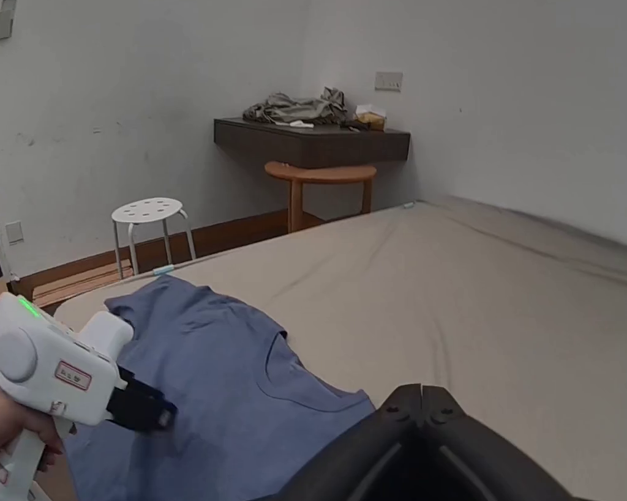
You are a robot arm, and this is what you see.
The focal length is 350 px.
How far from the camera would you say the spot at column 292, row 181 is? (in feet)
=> 4.0 feet.
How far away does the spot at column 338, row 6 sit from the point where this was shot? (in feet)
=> 5.7 feet.
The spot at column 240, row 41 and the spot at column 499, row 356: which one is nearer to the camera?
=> The spot at column 499, row 356.
